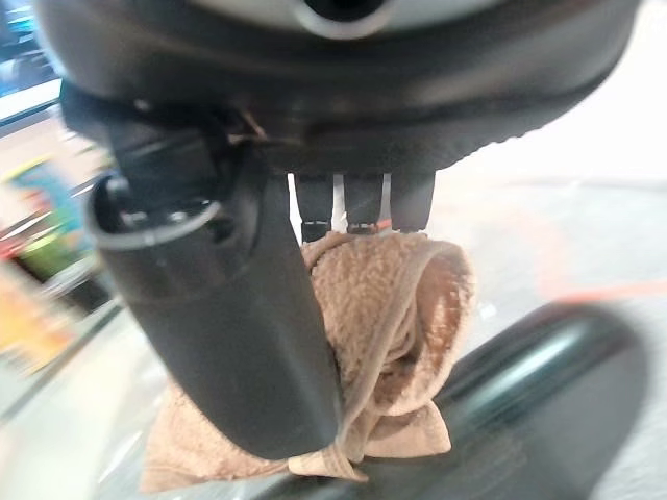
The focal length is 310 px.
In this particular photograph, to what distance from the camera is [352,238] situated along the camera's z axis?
4.19 inches

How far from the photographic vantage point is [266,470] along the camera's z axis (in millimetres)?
115

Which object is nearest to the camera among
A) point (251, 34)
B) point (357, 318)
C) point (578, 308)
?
point (251, 34)

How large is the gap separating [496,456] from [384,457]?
43 mm

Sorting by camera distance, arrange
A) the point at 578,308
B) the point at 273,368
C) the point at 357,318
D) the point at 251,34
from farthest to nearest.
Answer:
the point at 578,308 > the point at 357,318 > the point at 273,368 > the point at 251,34

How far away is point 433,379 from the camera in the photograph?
98 millimetres

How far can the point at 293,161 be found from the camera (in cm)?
6.1

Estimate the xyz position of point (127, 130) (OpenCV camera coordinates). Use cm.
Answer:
(-3.3, -2.1, 5.0)

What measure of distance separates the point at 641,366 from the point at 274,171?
0.531 feet

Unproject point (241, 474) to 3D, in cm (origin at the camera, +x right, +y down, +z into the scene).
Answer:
(-3.4, 8.0, 11.8)

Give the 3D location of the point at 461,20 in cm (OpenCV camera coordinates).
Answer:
(1.7, -3.2, 4.2)

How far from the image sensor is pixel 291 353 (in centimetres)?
6.5

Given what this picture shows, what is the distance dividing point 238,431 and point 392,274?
5.7cm

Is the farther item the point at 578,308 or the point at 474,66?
the point at 578,308

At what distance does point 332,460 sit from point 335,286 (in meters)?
0.062

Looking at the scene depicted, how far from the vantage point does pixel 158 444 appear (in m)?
0.124

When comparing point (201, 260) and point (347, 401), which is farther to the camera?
point (347, 401)

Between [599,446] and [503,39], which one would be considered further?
[599,446]

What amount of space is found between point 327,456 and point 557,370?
0.102m

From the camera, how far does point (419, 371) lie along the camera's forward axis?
3.93 inches

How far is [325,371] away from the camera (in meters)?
0.075

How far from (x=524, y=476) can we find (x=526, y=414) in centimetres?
2.3

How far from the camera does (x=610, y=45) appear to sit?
45 mm
